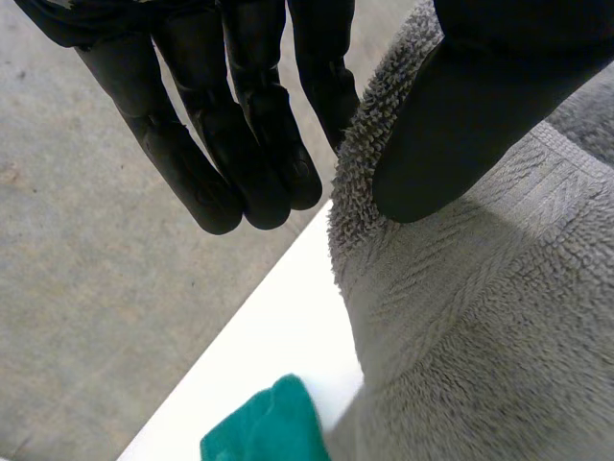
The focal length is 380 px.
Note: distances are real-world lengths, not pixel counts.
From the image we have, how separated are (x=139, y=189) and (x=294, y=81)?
13.78 inches

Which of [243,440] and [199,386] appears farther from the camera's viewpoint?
[199,386]

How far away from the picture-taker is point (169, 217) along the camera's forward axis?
2.077ft

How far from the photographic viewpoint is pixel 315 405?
41.7cm

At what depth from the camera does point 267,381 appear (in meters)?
0.504

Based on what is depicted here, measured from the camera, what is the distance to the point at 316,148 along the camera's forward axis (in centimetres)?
76.3

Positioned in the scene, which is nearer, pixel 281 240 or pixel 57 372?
pixel 57 372

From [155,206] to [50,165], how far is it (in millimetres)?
155

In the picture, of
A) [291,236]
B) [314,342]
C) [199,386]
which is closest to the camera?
[314,342]

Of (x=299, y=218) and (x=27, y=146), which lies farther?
(x=299, y=218)

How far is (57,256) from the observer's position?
0.557m

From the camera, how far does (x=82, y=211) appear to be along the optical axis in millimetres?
568

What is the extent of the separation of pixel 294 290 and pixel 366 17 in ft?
1.941

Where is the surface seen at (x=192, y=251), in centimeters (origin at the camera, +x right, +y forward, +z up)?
(-20.2, 65.8, -3.1)

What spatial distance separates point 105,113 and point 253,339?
0.418m

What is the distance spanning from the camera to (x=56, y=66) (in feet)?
1.751

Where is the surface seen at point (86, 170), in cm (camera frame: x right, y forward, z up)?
(-33.4, 56.5, 9.6)

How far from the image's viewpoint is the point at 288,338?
0.540 meters

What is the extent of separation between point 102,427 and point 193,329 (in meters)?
0.207

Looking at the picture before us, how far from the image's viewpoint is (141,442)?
61.3 cm

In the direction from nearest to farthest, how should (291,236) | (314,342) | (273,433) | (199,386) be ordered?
(273,433), (314,342), (199,386), (291,236)

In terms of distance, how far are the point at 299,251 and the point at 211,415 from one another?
312mm

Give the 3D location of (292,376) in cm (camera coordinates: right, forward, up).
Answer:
(-1.9, 44.3, -16.8)
